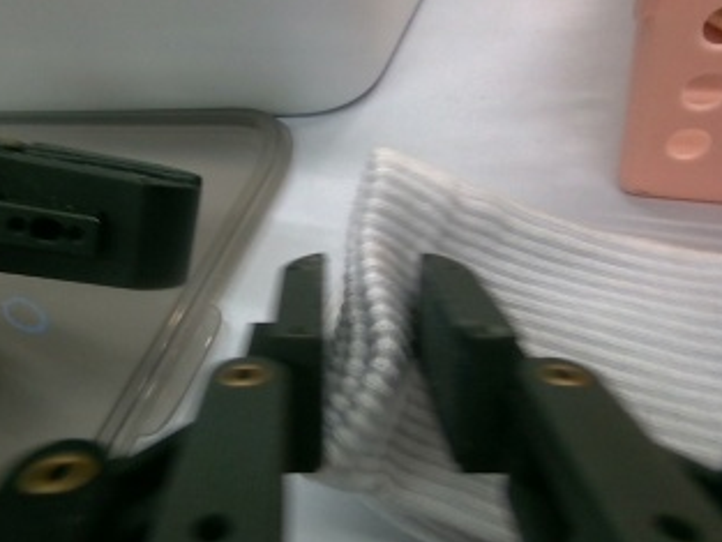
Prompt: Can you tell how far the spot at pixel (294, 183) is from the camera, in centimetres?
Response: 19.2 centimetres

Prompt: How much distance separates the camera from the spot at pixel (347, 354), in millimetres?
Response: 93 millimetres

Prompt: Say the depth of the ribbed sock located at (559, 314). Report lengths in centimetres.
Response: 11.6 centimetres

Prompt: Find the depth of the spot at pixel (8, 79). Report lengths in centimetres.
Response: 25.4 centimetres

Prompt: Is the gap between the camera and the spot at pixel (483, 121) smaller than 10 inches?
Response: yes

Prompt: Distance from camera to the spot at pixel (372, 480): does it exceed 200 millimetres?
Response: no

